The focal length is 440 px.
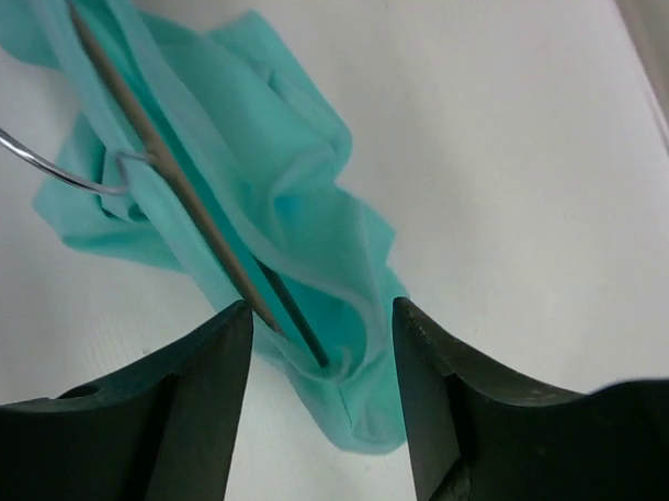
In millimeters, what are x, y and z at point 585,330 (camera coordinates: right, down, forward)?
(254, 81, 433)

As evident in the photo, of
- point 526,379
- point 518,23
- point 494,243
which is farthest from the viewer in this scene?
point 518,23

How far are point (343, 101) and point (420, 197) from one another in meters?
0.116

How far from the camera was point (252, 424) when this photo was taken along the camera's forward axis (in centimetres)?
35.6

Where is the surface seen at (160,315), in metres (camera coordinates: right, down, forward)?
(-0.141, 0.052, 0.351)

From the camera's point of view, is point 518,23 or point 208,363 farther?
point 518,23

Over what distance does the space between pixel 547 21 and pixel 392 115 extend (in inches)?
8.79

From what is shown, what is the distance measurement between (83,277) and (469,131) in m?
0.374

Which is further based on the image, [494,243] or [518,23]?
[518,23]

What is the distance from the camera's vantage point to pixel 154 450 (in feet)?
0.226

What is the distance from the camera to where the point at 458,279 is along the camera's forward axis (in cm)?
41.0

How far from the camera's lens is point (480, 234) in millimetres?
421

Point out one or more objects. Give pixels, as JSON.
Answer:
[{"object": "hanger", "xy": [171, 168]}]

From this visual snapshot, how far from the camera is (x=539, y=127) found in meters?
0.451

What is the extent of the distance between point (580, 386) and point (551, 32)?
14.86 inches

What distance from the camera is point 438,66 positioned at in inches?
17.10

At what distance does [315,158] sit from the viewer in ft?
1.183

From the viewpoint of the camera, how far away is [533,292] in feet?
1.397
